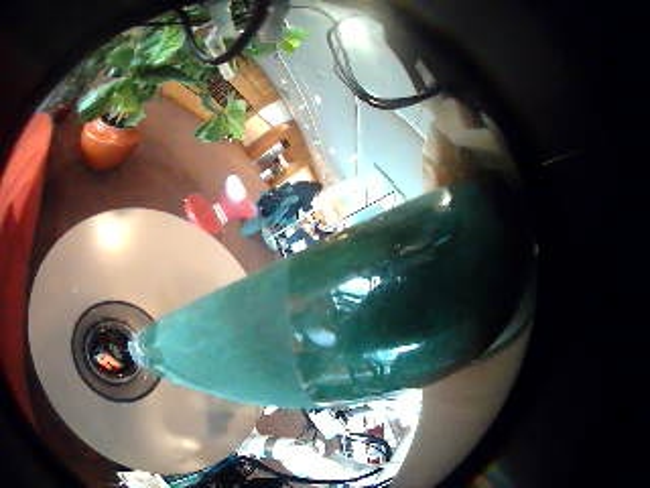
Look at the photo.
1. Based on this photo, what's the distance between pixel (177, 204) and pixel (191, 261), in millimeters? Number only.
1461
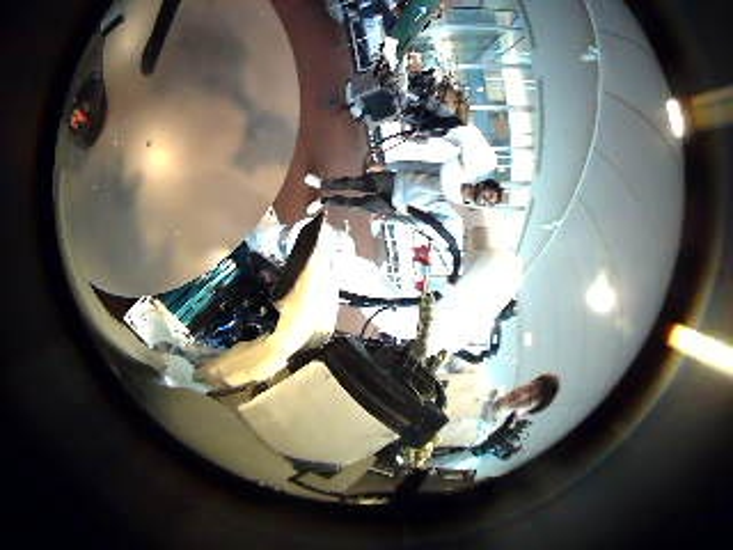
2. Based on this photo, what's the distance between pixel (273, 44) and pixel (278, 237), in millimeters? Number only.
617
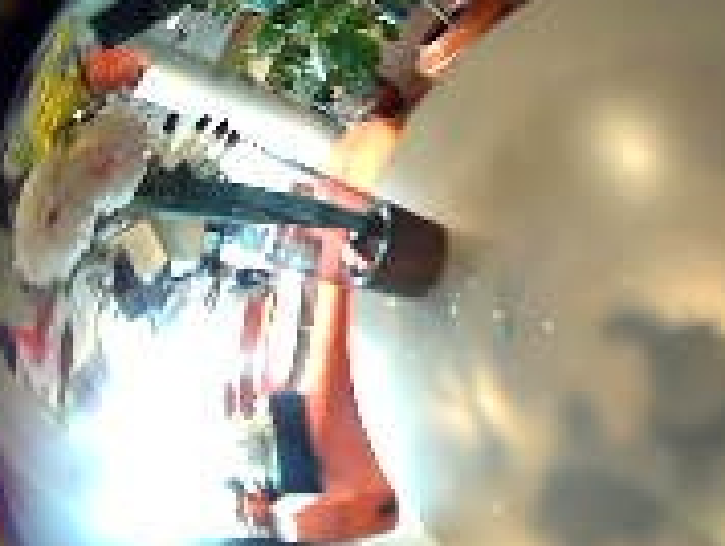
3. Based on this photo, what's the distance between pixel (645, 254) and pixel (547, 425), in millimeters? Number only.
173
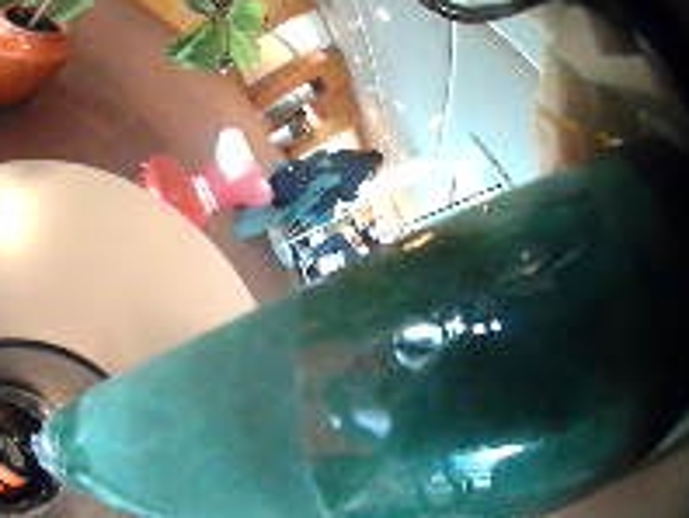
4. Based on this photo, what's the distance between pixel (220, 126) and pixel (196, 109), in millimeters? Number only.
527
